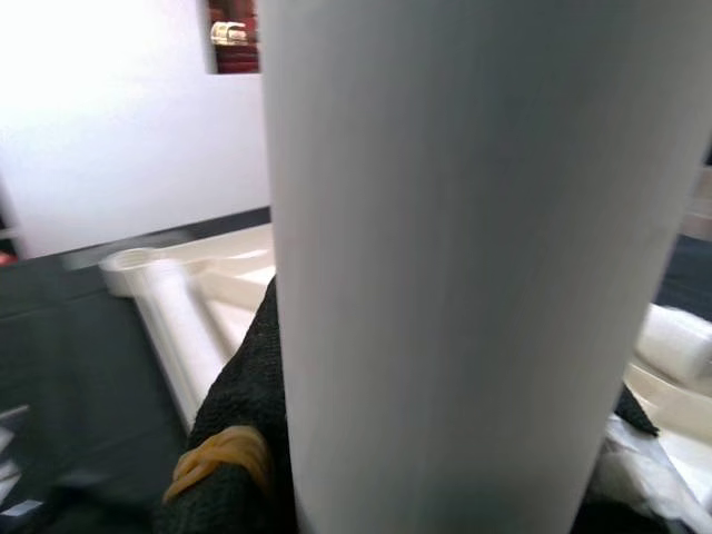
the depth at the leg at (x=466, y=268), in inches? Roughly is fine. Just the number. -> 2
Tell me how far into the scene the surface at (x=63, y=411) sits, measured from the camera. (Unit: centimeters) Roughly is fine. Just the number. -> 34
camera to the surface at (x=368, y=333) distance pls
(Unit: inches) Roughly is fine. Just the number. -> 2
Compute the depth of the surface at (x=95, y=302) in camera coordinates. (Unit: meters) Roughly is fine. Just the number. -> 0.49
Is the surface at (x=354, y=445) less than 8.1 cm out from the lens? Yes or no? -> yes
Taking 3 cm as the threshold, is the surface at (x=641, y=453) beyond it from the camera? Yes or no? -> yes
